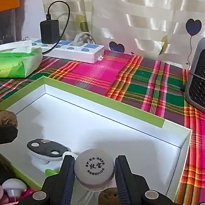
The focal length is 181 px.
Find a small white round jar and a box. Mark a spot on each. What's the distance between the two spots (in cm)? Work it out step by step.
Small white round jar: at (93, 170), depth ≈ 11.3 cm
Box: at (102, 109), depth ≈ 25.8 cm
Gap across the image ≈ 4.5 cm
Depth gap = 25.8 − 11.3 = 14.5 cm
Straight-line distance = √(gap across the image² + depth gap²) = √(4.5² + 14.5²) = 15.2 cm
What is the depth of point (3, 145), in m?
0.219
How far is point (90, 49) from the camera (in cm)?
42.6
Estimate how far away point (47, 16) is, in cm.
43.5
